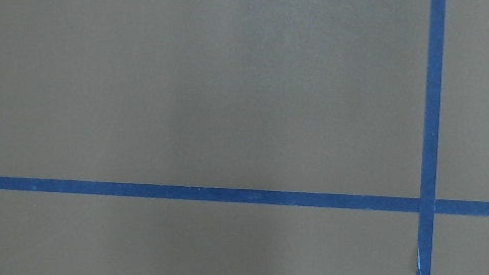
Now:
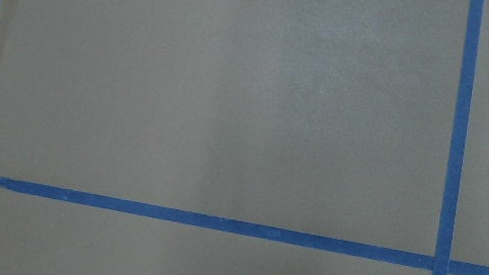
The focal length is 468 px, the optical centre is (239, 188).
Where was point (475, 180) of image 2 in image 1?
[455, 114]
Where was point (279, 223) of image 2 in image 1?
[259, 185]
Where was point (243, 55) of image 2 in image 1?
[197, 8]
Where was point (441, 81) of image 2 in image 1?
[412, 11]
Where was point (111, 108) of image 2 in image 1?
[65, 86]
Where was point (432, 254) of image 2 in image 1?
[417, 196]
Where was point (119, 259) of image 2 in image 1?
[101, 243]
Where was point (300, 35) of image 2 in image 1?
out of view
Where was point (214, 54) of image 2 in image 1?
[165, 11]
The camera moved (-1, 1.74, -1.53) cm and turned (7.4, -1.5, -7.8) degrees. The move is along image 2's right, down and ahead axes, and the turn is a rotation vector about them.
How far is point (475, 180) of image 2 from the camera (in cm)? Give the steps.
Same point in image 1: (455, 114)
Lens distortion: small
Without the rotation = (455, 114) rotated by (-7.4, 1.5, 7.8) degrees = (472, 205)
Disparity in y = 205 - 180 = 25 px
Pixels from centre = 205 - 188 = 17 px
Depth = (focal length · move down - pixels from centre · move ahead) / disparity = (468 · 1.74 - 17 · (-1.53)) / 25 = (814.32 - (-26.01)) / 25 = 840.33 / 25 = 33.6 cm
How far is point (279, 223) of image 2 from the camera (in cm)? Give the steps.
Same point in image 1: (259, 185)
Lens distortion: small
Without the rotation = (259, 185) rotated by (-7.4, 1.5, 7.8) degrees = (268, 249)
Disparity in y = 249 - 223 = 26 px
Pixels from centre = 249 - 188 = 61 px
Depth = (focal length · move down - pixels from centre · move ahead) / disparity = (468 · 1.74 - 61 · (-1.53)) / 26 = (814.32 - (-93.33)) / 26 = 907.65 / 26 = 34.9 cm
